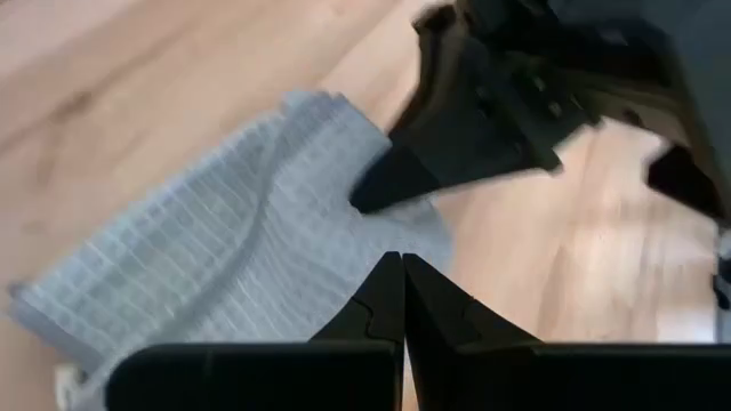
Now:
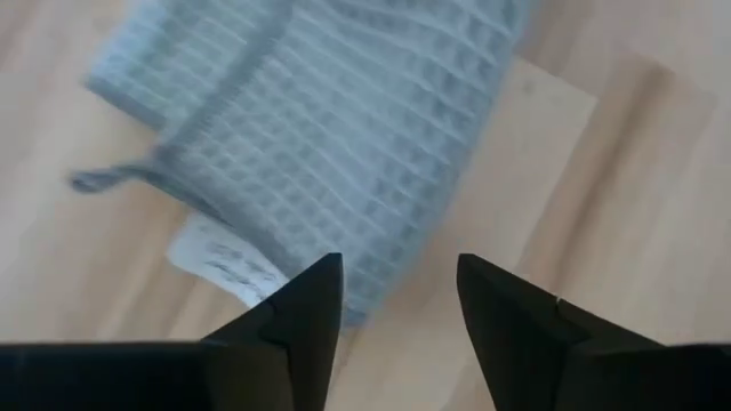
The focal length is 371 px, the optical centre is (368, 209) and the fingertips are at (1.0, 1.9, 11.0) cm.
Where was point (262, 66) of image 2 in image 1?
[219, 302]
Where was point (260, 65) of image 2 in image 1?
[218, 301]
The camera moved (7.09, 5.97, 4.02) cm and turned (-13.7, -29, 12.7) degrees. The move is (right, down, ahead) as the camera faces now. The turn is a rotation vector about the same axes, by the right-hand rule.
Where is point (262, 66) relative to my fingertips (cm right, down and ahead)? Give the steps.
Match in image 1: (219, 302)
Lens distortion: small
Without the rotation = (219, 302) rotated by (13.7, 29, -12.7) degrees = (428, 215)
Disparity in x = 428 - 262 = 166 px
Pixels from centre = 428 - 368 = 60 px
Depth = (focal length · move right - pixels from centre · move ahead) / disparity = (371 · 7.09 - 60 · 4.02) / 166 = (2630.39 - 241.2) / 166 = 2389.19 / 166 = 14.4 cm
Right of the camera = (x - centre x) · depth / focal length = (262 - 368) · 14.4 / 371 = -4.1 cm
Down from the camera = (y - centre y) · depth / focal length = (66 - 209) · 14.4 / 371 = -5.6 cm
Offset = (right, down, depth) - fingertips = (-4.1, -5.6, 14.4) - (1.0, 1.9, 11.0) = (-5.1, -7.5, 3.4) cm
If I closed now, would that point be between the fingertips? no
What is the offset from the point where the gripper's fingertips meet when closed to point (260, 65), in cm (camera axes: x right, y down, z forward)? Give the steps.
Match in image 1: (218, 301)
Lens distortion: small
Without the rotation = (218, 301) rotated by (13.7, 29, -12.7) degrees = (426, 215)
Disparity in x = 426 - 260 = 166 px
Pixels from centre = 426 - 368 = 58 px
Depth = (focal length · move right - pixels from centre · move ahead) / disparity = (371 · 7.09 - 58 · 4.02) / 166 = (2630.39 - 233.16) / 166 = 2397.23 / 166 = 14.4 cm
Right of the camera = (x - centre x) · depth / focal length = (260 - 368) · 14.4 / 371 = -4.2 cm
Down from the camera = (y - centre y) · depth / focal length = (65 - 209) · 14.4 / 371 = -5.6 cm
Offset = (right, down, depth) - fingertips = (-4.2, -5.6, 14.4) - (1.0, 1.9, 11.0) = (-5.2, -7.5, 3.4) cm
If I closed now, would that point be between the fingertips? no
